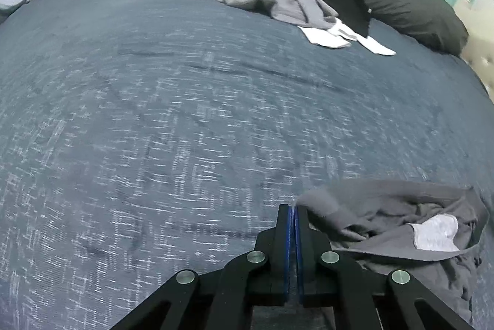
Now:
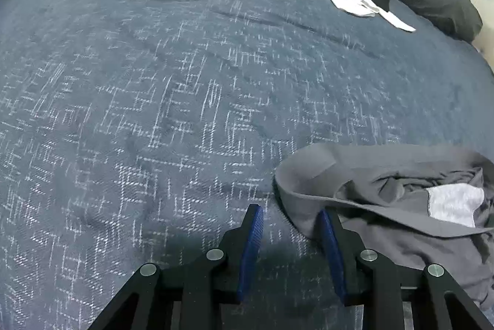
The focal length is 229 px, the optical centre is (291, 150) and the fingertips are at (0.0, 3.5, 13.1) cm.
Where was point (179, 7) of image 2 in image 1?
[157, 64]
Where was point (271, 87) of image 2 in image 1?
[232, 139]
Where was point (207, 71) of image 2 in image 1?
[179, 129]
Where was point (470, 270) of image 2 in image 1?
[437, 291]
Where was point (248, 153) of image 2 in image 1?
[210, 199]
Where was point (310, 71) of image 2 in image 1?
[270, 119]
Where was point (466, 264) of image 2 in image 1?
[434, 287]
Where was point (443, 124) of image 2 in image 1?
[415, 152]
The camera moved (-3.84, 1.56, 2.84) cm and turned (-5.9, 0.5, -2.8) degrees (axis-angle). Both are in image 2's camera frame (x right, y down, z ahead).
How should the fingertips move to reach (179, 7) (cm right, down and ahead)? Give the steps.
Same point in image 1: (157, 64)
Lens distortion: noticeable, but triangulation still works here
With the camera's turn undone = (157, 64) rotated by (5.9, -0.5, 2.8) degrees = (153, 28)
Parallax in x = 153 - 179 = -26 px
Pixels from centre = 153 - 291 = -138 px
Depth = (focal length * move right - pixels from centre * move ahead) / parallax = (229 * (-3.84) - (-138) * 2.84) / (-26) = (-879.36 - (-391.92)) / (-26) = -487.44 / (-26) = 18.7 cm
Right of the camera ~ -11.9 cm
Down from the camera ~ -15.2 cm
From the fingertips = (right, down, depth) - fingertips = (-11.9, -15.2, 18.7) - (0.0, 3.5, 13.1) = (-11.9, -18.7, 5.6) cm
Between the fingers? no
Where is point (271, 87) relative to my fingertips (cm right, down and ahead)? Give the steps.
Same point in image 1: (232, 139)
Lens distortion: small
With the camera's turn undone = (232, 139) rotated by (5.9, -0.5, 2.8) degrees = (230, 112)
Parallax in x = 230 - 271 = -41 px
Pixels from centre = 230 - 291 = -61 px
Depth = (focal length * move right - pixels from centre * move ahead) / parallax = (229 * (-3.84) - (-61) * 2.84) / (-41) = (-879.36 - (-173.24)) / (-41) = -706.12 / (-41) = 17.2 cm
Right of the camera ~ -1.6 cm
Down from the camera ~ -4.9 cm
From the fingertips = (right, down, depth) - fingertips = (-1.6, -4.9, 17.2) - (0.0, 3.5, 13.1) = (-1.6, -8.4, 4.1) cm
Between the fingers? no
